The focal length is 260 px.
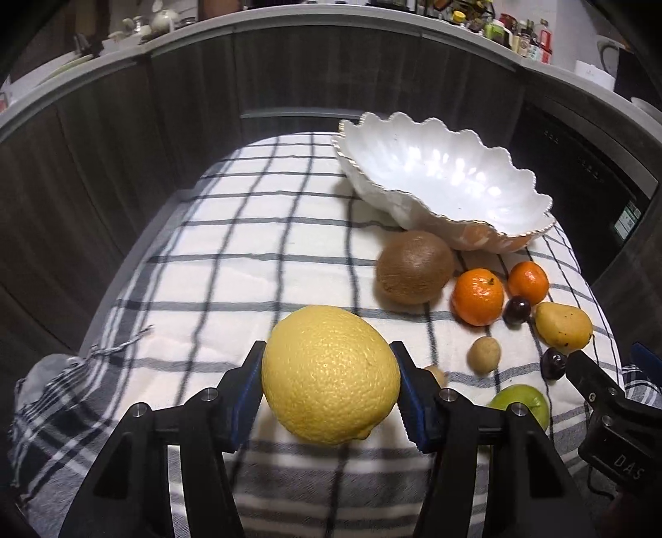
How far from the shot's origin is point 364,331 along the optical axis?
0.323 feet

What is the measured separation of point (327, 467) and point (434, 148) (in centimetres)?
43.0

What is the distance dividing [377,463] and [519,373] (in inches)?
5.47

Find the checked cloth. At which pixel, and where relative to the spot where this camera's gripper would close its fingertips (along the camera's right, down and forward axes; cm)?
(248, 231), offset (-8.0, -8.5, 11.3)

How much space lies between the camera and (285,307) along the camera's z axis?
19.3 cm

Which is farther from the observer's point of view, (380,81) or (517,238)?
(380,81)

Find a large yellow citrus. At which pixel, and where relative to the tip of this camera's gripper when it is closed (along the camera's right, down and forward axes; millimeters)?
(331, 372), offset (1, -4, -48)

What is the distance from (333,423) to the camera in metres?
0.076

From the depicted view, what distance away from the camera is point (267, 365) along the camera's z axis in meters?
0.094

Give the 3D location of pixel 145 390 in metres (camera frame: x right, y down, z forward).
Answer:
(-0.133, 0.079, 0.137)

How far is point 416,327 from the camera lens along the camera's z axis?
0.614 ft

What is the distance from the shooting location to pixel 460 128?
27.29 inches

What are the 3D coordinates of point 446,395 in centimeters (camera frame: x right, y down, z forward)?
(3.9, 3.8, 7.2)

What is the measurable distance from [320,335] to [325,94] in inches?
33.84

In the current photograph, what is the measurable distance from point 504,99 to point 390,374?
100.7 cm

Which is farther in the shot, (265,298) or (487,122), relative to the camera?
(487,122)

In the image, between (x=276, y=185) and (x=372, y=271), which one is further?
(x=276, y=185)

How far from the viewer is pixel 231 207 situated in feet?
0.878

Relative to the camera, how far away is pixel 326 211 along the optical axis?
26.9cm

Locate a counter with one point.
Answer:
(372, 16)
